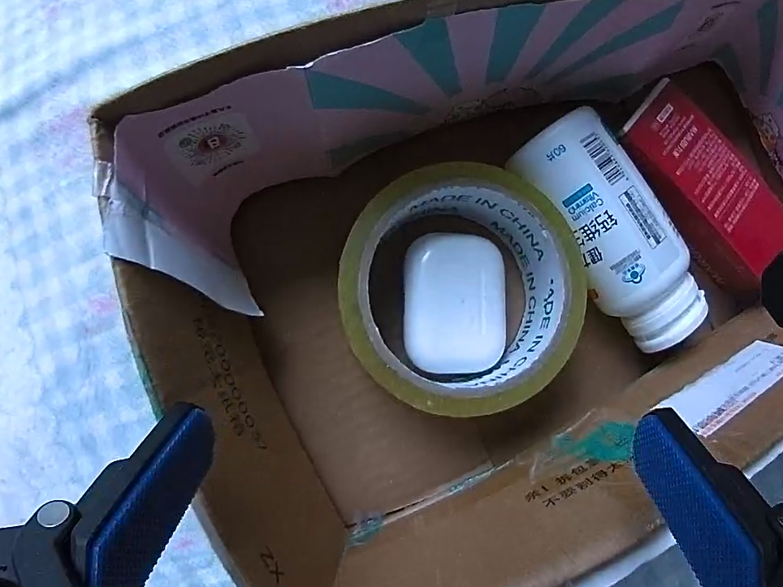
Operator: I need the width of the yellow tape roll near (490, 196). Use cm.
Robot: ~9.4 centimetres
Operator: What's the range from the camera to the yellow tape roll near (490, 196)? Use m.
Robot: ~0.194 metres
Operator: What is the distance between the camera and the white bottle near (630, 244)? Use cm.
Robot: ~18.8 centimetres
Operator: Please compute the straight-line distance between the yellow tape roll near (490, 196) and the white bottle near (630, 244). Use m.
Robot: ~0.059 metres
